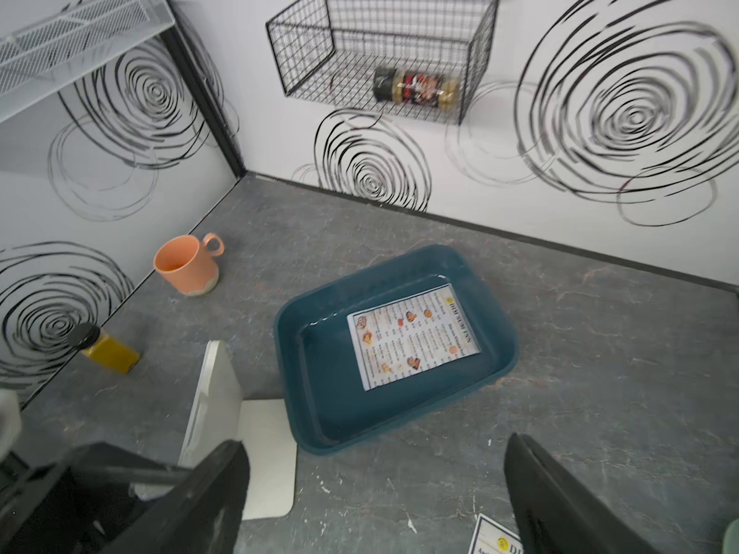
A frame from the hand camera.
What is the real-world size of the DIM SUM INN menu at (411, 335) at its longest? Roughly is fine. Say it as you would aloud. twenty centimetres
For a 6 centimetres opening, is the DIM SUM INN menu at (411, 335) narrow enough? no
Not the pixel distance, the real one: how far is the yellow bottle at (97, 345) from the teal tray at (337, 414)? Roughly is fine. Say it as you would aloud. forty-two centimetres
